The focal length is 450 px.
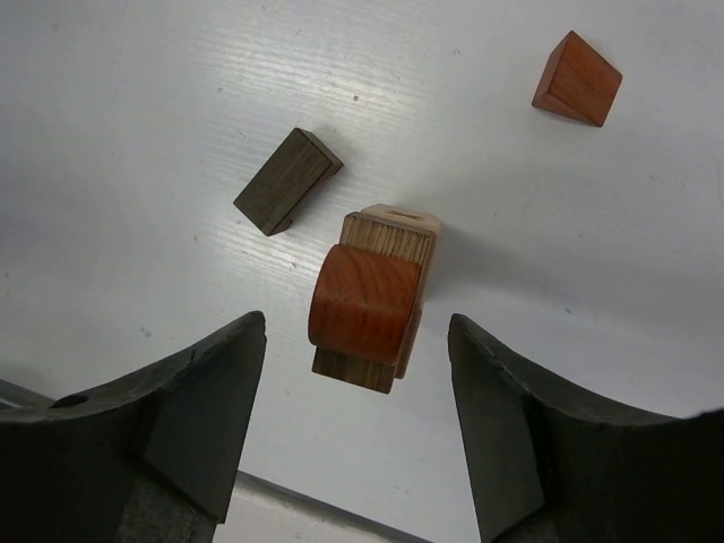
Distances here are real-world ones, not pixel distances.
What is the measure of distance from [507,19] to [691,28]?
9.7 cm

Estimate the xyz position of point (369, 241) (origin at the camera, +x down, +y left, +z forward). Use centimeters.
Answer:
(-0.9, 0.1, 14.8)

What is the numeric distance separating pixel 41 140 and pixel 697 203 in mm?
425

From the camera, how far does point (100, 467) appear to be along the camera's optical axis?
0.203 ft

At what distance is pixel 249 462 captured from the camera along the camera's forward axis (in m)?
0.333

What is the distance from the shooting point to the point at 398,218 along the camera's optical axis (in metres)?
0.164

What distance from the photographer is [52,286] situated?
1.081 feet

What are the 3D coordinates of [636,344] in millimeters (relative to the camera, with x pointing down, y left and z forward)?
(47, -164, 272)

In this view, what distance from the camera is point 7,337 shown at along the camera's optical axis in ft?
1.134

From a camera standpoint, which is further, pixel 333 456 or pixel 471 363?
pixel 333 456

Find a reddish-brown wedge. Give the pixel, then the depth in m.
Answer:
[577, 79], 0.224 m

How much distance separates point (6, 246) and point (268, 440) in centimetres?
24.4

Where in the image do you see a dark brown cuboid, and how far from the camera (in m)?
[289, 182], 0.257 m

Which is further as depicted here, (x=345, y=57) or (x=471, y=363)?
(x=345, y=57)

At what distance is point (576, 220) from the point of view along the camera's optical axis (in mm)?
264

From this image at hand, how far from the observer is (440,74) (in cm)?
26.0

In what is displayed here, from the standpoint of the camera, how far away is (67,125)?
30.2 cm

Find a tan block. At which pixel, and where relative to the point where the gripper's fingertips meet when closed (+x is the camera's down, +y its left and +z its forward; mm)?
(390, 232), offset (-31, -12, -2)

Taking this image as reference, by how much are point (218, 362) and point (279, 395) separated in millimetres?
223

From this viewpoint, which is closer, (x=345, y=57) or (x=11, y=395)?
(x=345, y=57)
